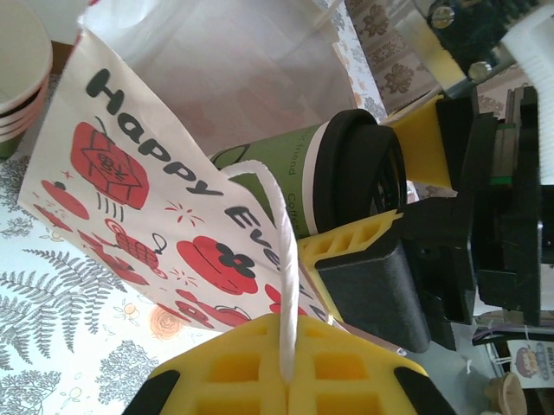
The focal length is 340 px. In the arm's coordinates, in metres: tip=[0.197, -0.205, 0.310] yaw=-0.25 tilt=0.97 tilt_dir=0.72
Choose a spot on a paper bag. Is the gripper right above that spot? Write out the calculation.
Paper bag: pixel (139, 163)
Going straight down, the gripper lands at: (85, 318)
Offset right in the picture ≈ -0.027 m, ignoring height (the point only appears right of the landing spot because of the viewpoint)
Offset up in the picture ≈ 0.066 m
Picture right, in the arm's axes = (cos(yaw), sin(yaw)) = (cos(-0.25), sin(-0.25)) = (0.969, -0.247)
Picture up, in the arm's axes = (-sin(yaw), cos(yaw)) = (0.247, 0.969)
Move = offset right · picture right + offset up · picture up = -0.027 · (0.969, -0.247) + 0.066 · (0.247, 0.969) = (-0.010, 0.071) m
Goal = tip + move = (0.197, -0.205) + (-0.010, 0.071) = (0.187, -0.134) m
Length of the move = √((-0.010)² + 0.071²) = 0.072 m
Lined up (within 0.02 m)? 0.072 ≥ 0.02, so no
